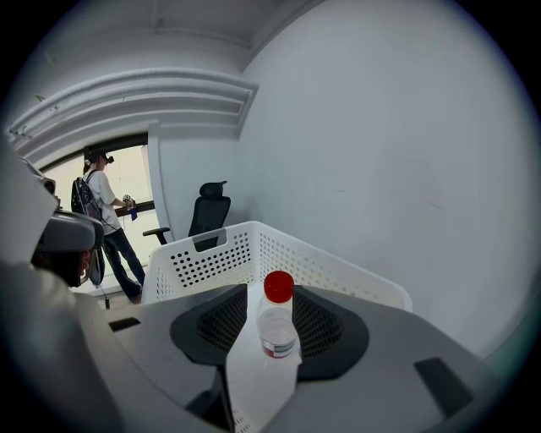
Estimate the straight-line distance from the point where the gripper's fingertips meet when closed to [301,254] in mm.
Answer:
158

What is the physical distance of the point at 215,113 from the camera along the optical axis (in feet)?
3.94

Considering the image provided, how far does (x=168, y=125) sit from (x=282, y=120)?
1.23 m

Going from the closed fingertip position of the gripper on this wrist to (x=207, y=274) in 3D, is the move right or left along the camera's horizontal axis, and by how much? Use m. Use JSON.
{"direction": "left", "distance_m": 0.152}

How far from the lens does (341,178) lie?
1.998ft

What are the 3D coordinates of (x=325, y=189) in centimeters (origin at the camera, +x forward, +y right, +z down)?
(70.8, 31.6, -18.7)

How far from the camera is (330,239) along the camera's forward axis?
745 millimetres

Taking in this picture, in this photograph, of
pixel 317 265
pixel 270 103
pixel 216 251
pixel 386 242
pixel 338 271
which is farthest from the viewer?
pixel 270 103

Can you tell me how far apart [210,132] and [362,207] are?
5.463 ft

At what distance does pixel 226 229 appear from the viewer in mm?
309

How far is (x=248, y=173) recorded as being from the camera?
1.39 metres

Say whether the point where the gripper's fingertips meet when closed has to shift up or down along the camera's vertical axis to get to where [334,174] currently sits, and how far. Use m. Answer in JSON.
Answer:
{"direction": "up", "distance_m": 0.311}

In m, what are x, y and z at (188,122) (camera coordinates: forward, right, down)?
(1.075, -0.918, -1.114)

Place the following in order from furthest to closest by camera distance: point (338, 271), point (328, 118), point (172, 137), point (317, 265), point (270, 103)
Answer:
point (172, 137)
point (270, 103)
point (328, 118)
point (317, 265)
point (338, 271)

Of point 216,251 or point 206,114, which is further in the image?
point 206,114

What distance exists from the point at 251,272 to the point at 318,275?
22.7 centimetres

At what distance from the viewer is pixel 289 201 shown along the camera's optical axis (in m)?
0.97

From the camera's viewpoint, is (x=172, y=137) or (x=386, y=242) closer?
(x=386, y=242)

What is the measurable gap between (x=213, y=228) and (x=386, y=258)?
1220mm

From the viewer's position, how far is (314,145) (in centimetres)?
68.3

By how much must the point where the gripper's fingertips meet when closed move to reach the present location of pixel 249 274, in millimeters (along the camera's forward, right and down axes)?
(273, -59, 111)

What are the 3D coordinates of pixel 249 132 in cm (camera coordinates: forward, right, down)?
(120.3, -22.8, -95.8)

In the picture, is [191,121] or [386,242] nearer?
[386,242]

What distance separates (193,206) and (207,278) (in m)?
1.34

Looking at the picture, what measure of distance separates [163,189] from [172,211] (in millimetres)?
264

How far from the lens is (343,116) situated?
49.6cm

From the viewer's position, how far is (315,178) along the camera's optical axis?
0.74m
